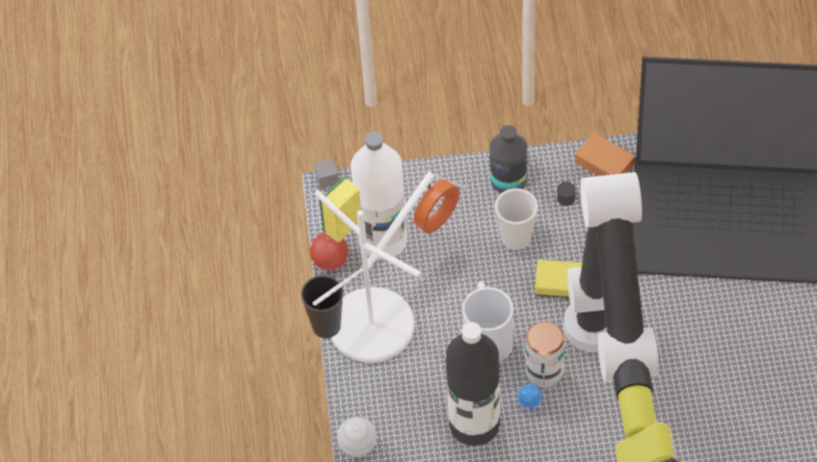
Depth of the can at <544, 354> from the viewer in metres? A rough figure will do.
Answer:
3.7 m
Let me know the depth of the ball at <356, 436>. [metres] A rough figure will do.
Answer:
3.7 m
Looking at this photo, what's the depth of the sponge at <553, 278> in metres? A rough figure will do.
Answer:
3.9 m
Camera-to-spot at <166, 442> range in metres? A rough figure will do.
Answer:
4.8 m
what is distance of the bottle at <473, 386> to the camera
[metres] A rough figure will do.
Answer:
3.6 m
